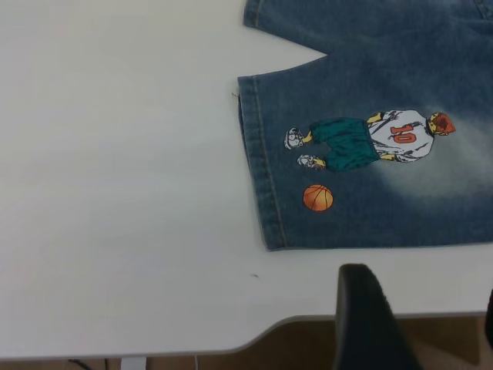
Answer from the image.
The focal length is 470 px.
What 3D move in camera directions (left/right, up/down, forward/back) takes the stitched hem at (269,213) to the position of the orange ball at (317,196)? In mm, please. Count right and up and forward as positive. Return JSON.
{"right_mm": 41, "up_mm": 14, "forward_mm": 4}
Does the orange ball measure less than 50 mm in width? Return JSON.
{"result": true}
